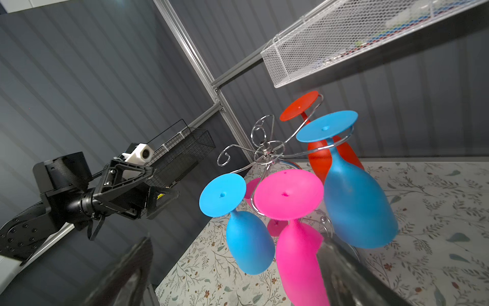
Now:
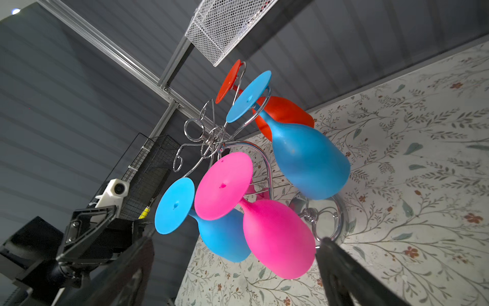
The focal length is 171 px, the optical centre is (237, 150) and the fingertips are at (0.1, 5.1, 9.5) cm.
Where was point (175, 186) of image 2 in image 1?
[224, 178]
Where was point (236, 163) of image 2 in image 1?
[303, 180]
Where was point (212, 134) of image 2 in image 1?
[270, 146]
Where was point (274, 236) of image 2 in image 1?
[311, 264]
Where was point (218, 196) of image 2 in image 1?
[279, 202]
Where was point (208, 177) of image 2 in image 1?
[267, 181]
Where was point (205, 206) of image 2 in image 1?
[266, 207]
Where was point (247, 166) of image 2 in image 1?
[315, 186]
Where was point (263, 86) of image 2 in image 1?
[347, 122]
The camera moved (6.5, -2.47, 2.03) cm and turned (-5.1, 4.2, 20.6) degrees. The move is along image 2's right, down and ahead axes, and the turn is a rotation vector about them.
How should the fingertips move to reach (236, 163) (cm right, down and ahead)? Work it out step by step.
Match in image 1: (303, 180)
Lens distortion: small
Corrected for the turn = (303, 180) rotated by (5.1, -4.2, -20.6) degrees = (292, 142)
Disparity in x = 292 - 236 = 56 px
Pixels from centre = 292 - 237 = 55 px
Depth = (focal length × move right - pixels from centre × move ahead) / disparity = (171 × 6.5 - 55 × 2.03) / 56 = (1111.5 - 111.65) / 56 = 999.85 / 56 = 17.9 cm
Right of the camera = (x - centre x) × depth / focal length = (236 - 237) × 17.9 / 171 = -0.1 cm
Down from the camera = (y - centre y) × depth / focal length = (163 - 150) × 17.9 / 171 = 1.4 cm
Offset = (right, down, depth) - fingertips = (-0.1, 1.4, 17.9) - (0.1, 5.1, 9.5) = (-0.2, -3.7, 8.4) cm
Would the fingertips close on that exact spot? no
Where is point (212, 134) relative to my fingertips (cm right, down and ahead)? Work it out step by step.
Match in image 1: (270, 146)
Lens distortion: small
Corrected for the turn = (270, 146) rotated by (5.1, -4.2, -20.6) degrees = (251, 122)
Disparity in x = 251 - 212 = 39 px
Pixels from centre = 251 - 237 = 14 px
Depth = (focal length × move right - pixels from centre × move ahead) / disparity = (171 × 6.5 - 14 × 2.03) / 39 = (1111.5 - 28.42) / 39 = 1083.08 / 39 = 27.8 cm
Right of the camera ≈ -4.0 cm
Down from the camera ≈ -2.4 cm
Offset = (right, down, depth) - fingertips = (-4.0, -2.4, 27.8) - (0.1, 5.1, 9.5) = (-4.1, -7.5, 18.3) cm
Would the fingertips close on that exact spot? no
